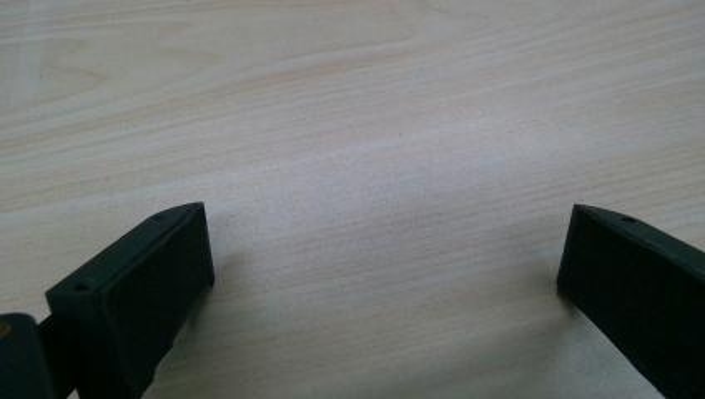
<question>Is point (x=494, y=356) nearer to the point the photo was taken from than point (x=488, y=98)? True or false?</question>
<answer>True.</answer>
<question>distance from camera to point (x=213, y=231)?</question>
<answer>Around 10.7 centimeters.</answer>
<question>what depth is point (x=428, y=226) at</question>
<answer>Around 10.5 centimeters.</answer>
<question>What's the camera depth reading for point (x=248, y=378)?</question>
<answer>Around 9.0 centimeters.</answer>
